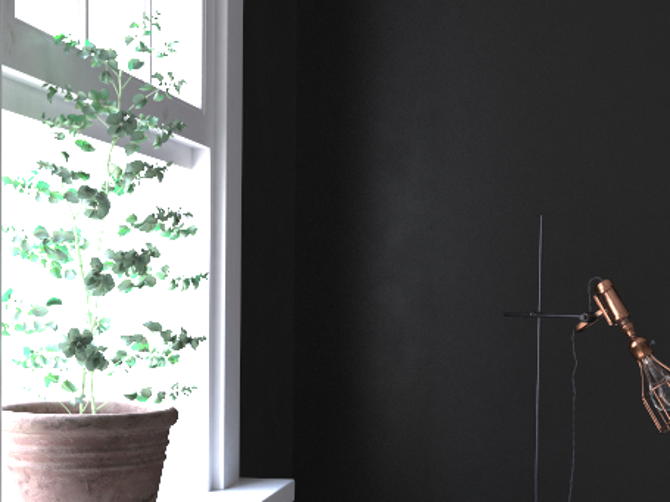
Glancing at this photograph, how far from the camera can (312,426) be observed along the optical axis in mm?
5385

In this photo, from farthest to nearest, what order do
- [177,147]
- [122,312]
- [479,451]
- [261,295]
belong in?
1. [479,451]
2. [261,295]
3. [122,312]
4. [177,147]

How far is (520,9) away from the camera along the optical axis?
17.3 ft

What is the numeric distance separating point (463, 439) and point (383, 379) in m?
0.41

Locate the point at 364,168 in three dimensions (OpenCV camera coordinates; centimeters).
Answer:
(12, -33, 538)

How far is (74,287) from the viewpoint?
3.96 metres

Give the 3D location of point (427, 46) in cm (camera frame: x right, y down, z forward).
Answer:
(38, -82, 535)

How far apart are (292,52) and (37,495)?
3105mm

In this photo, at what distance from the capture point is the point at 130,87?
314cm

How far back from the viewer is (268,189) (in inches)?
196

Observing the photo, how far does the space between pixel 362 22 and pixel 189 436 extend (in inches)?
88.1

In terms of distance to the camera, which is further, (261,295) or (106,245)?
(261,295)

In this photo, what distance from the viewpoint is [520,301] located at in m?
5.24

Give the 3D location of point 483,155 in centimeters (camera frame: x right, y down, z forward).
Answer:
(60, -39, 529)

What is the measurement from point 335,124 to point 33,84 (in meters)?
2.79

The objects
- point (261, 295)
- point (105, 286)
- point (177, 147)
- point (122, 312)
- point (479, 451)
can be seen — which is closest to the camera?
point (105, 286)

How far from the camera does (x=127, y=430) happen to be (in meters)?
2.55

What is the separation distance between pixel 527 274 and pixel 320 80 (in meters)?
1.16

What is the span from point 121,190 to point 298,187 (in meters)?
2.64

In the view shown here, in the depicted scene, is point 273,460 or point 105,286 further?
point 273,460

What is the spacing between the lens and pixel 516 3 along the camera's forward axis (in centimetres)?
529

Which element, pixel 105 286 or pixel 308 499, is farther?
pixel 308 499

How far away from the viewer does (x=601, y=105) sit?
17.1 ft
